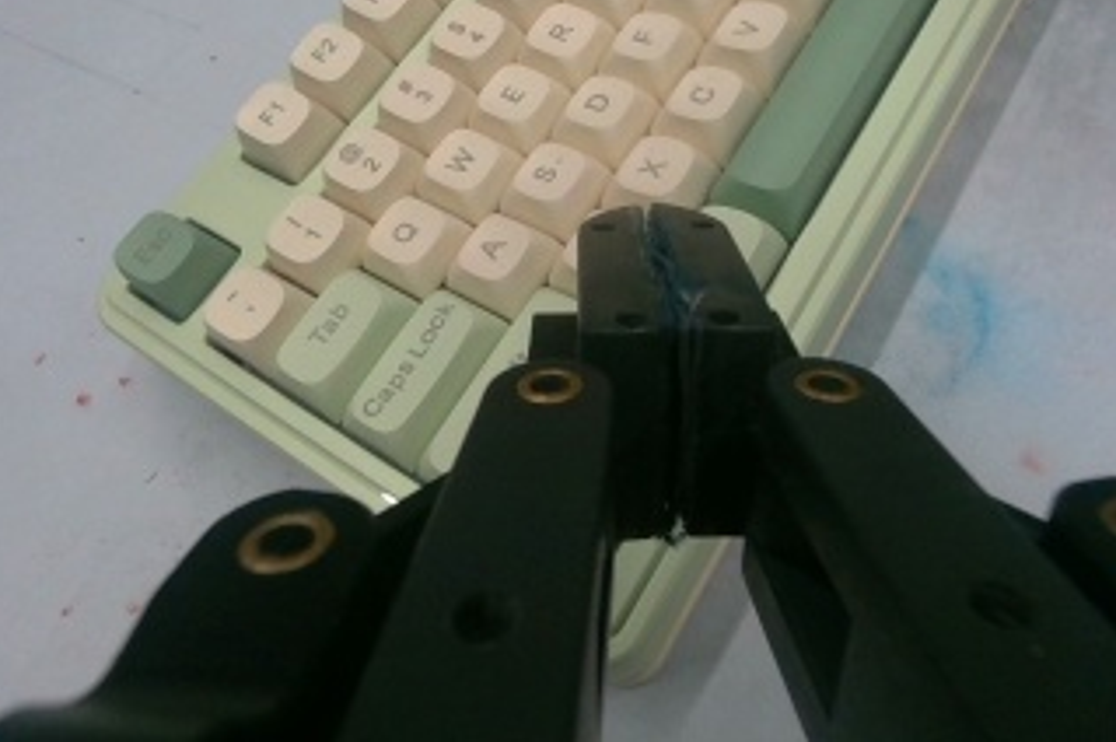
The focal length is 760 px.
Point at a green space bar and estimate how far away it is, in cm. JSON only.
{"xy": [781, 166], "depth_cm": 13.9}
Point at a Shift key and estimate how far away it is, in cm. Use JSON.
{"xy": [411, 386], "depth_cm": 13.5}
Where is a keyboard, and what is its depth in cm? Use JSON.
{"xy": [582, 61], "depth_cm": 16.3}
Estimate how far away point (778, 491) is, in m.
0.078
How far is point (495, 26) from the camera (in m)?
0.167
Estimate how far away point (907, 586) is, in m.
0.053
